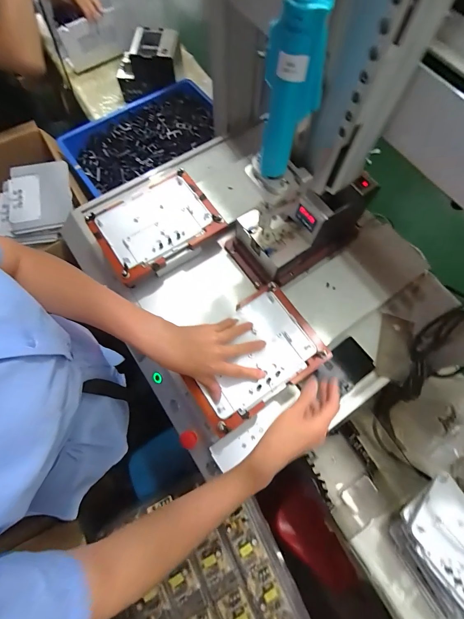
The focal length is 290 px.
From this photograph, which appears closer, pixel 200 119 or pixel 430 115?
pixel 430 115

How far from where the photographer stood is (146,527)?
354 millimetres

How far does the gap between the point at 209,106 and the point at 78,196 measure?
0.45 m

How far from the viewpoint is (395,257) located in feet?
1.94

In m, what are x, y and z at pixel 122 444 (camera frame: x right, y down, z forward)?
(-0.200, 0.245, 0.533)

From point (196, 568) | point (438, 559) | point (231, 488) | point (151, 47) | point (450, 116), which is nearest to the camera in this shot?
point (450, 116)

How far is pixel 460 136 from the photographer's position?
319mm

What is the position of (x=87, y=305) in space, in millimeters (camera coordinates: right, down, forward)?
(-188, -5, 380)

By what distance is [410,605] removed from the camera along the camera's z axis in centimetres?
51.6

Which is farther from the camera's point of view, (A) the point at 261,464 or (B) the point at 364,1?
(A) the point at 261,464

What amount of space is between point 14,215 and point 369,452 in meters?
0.94

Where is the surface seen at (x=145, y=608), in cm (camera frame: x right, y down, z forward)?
(-18.7, 64.0, 62.8)

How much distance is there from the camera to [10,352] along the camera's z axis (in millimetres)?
249

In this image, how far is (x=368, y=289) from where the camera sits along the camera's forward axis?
1.771ft

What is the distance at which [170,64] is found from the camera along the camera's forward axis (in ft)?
2.76

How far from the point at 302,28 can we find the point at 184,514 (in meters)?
0.50

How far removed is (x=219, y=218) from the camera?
1.798 ft

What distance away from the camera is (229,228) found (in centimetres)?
60.3

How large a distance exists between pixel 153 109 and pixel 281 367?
0.81m

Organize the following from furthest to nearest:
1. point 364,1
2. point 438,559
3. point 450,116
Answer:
point 438,559 > point 450,116 > point 364,1

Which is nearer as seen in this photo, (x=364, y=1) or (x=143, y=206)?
(x=364, y=1)

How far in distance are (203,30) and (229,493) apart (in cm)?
117.8

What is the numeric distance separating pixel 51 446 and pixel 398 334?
560 millimetres
